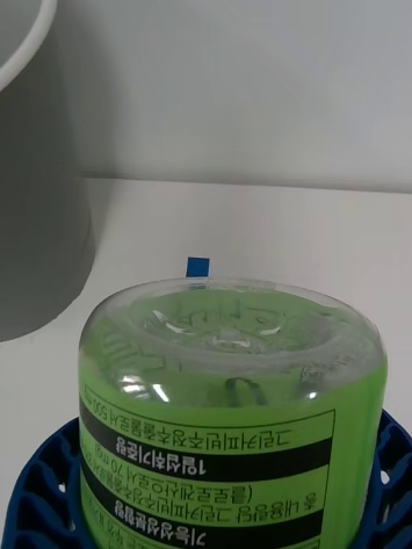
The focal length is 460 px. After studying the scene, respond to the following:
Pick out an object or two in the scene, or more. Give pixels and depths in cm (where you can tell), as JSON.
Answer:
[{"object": "green-labelled bottle", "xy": [231, 427]}, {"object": "gray bin", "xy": [6, 231], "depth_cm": 24.8}]

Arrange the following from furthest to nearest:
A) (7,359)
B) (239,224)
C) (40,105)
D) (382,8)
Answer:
1. (239,224)
2. (7,359)
3. (382,8)
4. (40,105)

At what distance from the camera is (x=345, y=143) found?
398 millimetres

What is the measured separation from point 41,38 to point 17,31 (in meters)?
0.091

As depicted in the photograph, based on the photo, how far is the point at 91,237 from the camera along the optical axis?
0.368 m

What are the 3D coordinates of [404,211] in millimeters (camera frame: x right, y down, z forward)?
(193, -61, 435)

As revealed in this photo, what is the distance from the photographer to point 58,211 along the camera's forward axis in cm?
28.1

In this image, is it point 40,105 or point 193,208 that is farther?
point 193,208

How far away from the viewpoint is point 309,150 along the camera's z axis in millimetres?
408

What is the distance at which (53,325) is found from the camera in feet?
1.224

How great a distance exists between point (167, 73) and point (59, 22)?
81 mm

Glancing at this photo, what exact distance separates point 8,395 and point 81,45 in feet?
0.859

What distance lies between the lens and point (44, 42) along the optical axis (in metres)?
0.199

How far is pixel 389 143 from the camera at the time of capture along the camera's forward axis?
39.5cm

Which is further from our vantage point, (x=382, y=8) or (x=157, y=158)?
(x=157, y=158)

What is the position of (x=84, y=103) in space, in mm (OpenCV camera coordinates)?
(-99, -140, 370)

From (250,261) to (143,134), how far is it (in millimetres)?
147

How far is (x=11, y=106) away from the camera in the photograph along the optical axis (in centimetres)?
19.1
